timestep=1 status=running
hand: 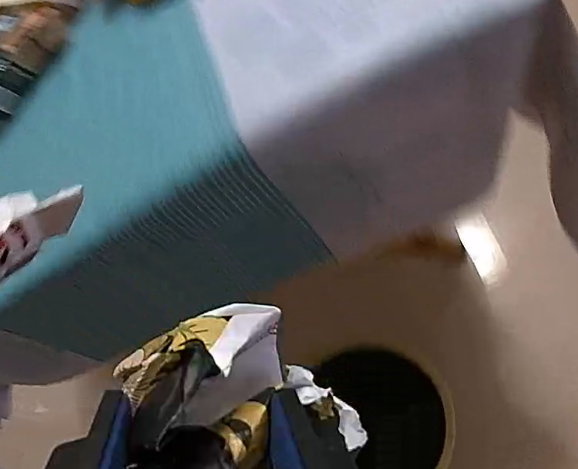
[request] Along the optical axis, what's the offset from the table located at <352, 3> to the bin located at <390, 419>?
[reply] In this image, the bin located at <390, 419> is behind the table located at <352, 3> by roughly 474 millimeters.
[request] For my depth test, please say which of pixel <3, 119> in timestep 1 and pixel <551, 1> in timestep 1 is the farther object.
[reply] Of pixel <3, 119> in timestep 1 and pixel <551, 1> in timestep 1, the one farther from the camera is pixel <3, 119> in timestep 1.
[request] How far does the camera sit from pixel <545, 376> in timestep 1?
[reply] Looking through the camera, pixel <545, 376> in timestep 1 is about 658 millimeters away.
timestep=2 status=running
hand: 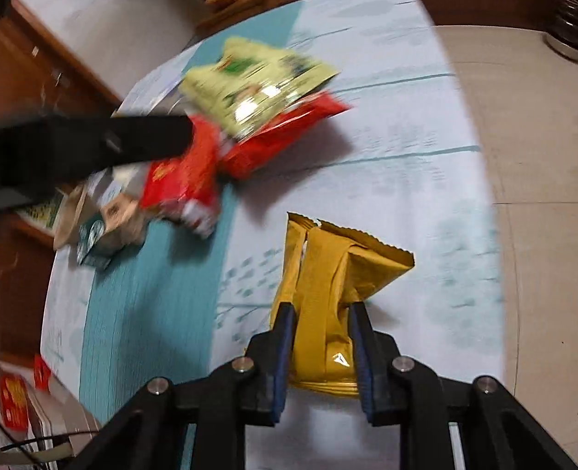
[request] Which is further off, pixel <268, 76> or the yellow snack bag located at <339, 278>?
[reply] As for pixel <268, 76> and the yellow snack bag located at <339, 278>, the farther away is pixel <268, 76>.
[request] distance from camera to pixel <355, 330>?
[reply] Looking through the camera, pixel <355, 330> is about 96 millimeters away.
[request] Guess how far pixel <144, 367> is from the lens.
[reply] From the look of it, pixel <144, 367> is 206 millimeters from the camera.
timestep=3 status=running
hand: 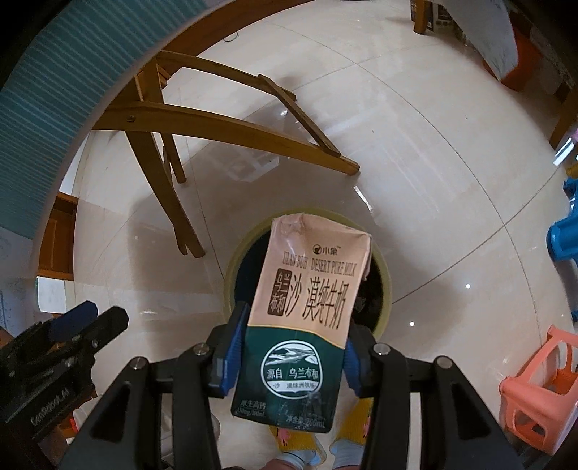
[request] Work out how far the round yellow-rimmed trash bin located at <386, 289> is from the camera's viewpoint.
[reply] The estimated depth of the round yellow-rimmed trash bin located at <386, 289> from the camera is 248 millimeters.
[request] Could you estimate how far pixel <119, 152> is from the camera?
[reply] The photo places pixel <119, 152> at a depth of 1121 millimeters.
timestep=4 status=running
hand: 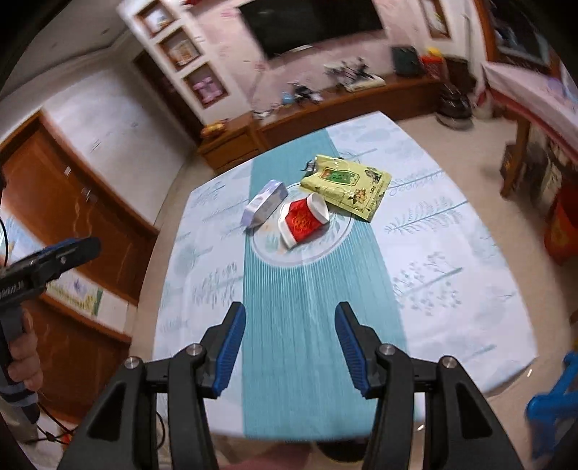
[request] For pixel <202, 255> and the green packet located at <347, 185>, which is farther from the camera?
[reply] Comparing the green packet located at <347, 185> and pixel <202, 255>, the more distant object is pixel <202, 255>.
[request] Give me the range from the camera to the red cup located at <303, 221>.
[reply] The camera is separated from the red cup located at <303, 221> by 350 millimeters.
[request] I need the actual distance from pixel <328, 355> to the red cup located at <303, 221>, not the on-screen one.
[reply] Measured point to point, pixel <328, 355> and the red cup located at <303, 221> are 204 millimeters apart.
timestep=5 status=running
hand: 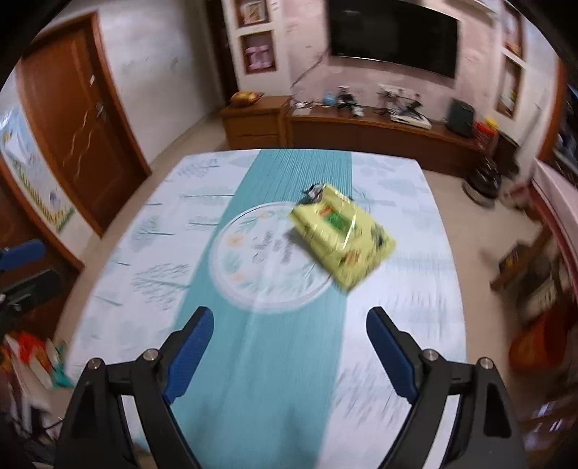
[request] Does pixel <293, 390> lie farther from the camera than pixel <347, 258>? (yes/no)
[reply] No
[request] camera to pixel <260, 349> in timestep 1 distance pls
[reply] The distance between the lens and pixel <260, 349> in timestep 1 is 120 millimeters.
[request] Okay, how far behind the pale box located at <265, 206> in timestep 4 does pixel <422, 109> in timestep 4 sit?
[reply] From the camera, pixel <422, 109> in timestep 4 is more distant than the pale box located at <265, 206> in timestep 4 by 939 millimeters.
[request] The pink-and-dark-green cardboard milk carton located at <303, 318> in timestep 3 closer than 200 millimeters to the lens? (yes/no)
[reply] Yes
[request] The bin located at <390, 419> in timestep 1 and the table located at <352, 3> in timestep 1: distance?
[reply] Measured in 3D, the distance from the bin located at <390, 419> in timestep 1 to the table located at <352, 3> in timestep 1 is 642 millimeters.
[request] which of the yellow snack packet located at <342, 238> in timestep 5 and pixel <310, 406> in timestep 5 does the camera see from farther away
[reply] Seen from the camera, of the yellow snack packet located at <342, 238> in timestep 5 and pixel <310, 406> in timestep 5 the further one is the yellow snack packet located at <342, 238> in timestep 5.
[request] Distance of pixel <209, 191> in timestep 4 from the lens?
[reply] Pixel <209, 191> in timestep 4 appears at a camera distance of 611 millimeters.
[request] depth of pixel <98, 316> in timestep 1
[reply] The distance between the lens and pixel <98, 316> in timestep 1 is 303 millimeters.
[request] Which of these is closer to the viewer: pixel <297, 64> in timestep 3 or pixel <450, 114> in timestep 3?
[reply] Between pixel <297, 64> in timestep 3 and pixel <450, 114> in timestep 3, the one closer to the camera is pixel <450, 114> in timestep 3.
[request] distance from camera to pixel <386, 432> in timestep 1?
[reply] From the lens, pixel <386, 432> in timestep 1 is about 702 millimeters away.
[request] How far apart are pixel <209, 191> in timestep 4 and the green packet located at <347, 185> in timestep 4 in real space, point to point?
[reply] The estimated distance from the green packet located at <347, 185> in timestep 4 to pixel <209, 191> in timestep 4 is 429 millimeters.
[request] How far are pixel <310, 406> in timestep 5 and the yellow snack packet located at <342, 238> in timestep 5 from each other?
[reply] Pixel <310, 406> in timestep 5 and the yellow snack packet located at <342, 238> in timestep 5 sit about 216 millimeters from each other.
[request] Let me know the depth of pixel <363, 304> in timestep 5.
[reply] The photo places pixel <363, 304> in timestep 5 at a depth of 266 millimeters.
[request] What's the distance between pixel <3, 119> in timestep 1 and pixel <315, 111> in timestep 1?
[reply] The 3D distance between pixel <3, 119> in timestep 1 and pixel <315, 111> in timestep 1 comes to 301 millimeters.
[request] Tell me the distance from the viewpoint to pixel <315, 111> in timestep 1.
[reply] Measured from the camera, pixel <315, 111> in timestep 1 is 217 millimeters away.
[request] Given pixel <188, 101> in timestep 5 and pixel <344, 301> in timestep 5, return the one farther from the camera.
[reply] Of pixel <188, 101> in timestep 5 and pixel <344, 301> in timestep 5, the more remote from the camera is pixel <188, 101> in timestep 5.
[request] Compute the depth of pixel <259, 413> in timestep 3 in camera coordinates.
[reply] The camera is separated from pixel <259, 413> in timestep 3 by 73 millimeters.
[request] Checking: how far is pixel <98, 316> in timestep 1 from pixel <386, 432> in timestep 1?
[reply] Going straight from pixel <98, 316> in timestep 1 to pixel <386, 432> in timestep 1 covers 559 millimeters.
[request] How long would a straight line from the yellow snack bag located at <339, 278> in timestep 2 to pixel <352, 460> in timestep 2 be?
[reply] distance from the yellow snack bag located at <339, 278> in timestep 2 to pixel <352, 460> in timestep 2 is roughly 110 millimeters
